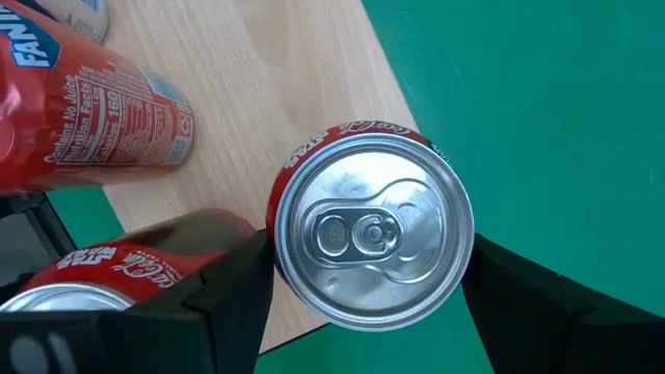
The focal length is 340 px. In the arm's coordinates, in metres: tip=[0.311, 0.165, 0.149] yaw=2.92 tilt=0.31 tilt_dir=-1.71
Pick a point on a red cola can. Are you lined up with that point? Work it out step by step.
Red cola can: at (371, 239)
Going straight down, the gripper lands at: (366, 246)
Gap right in the image ≈ 0.000 m
Gap up in the image ≈ 0.005 m
Image right, in the arm's axes = (cos(yaw), sin(yaw)) = (cos(2.92), sin(2.92)) = (-0.976, 0.220)
Image up, in the arm's axes = (-sin(yaw), cos(yaw)) = (-0.220, -0.976)
Move = gap right × image right + gap up × image up = 0.000 × (-0.976, 0.220) + 0.005 × (-0.220, -0.976) = (-0.001, -0.005) m
Target = tip + move = (0.311, 0.165) + (-0.001, -0.005) = (0.310, 0.160) m
Length of the move = √((-0.001)² + (-0.005)²) = 0.005 m
Lined up (within 0.02 m)? 0.005 < 0.02, so yes
